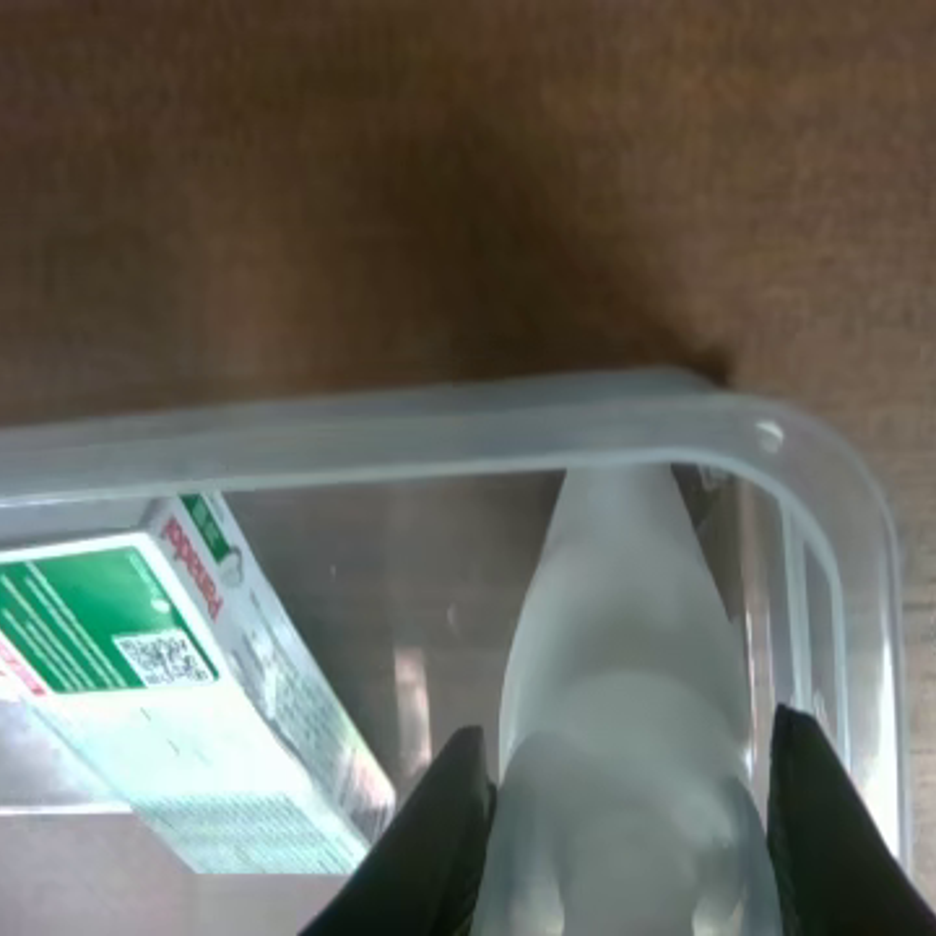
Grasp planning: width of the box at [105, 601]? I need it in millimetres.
50
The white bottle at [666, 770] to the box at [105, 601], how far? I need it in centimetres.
10.9
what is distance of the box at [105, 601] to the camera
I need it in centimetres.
14.4
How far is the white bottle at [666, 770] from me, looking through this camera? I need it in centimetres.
8.3
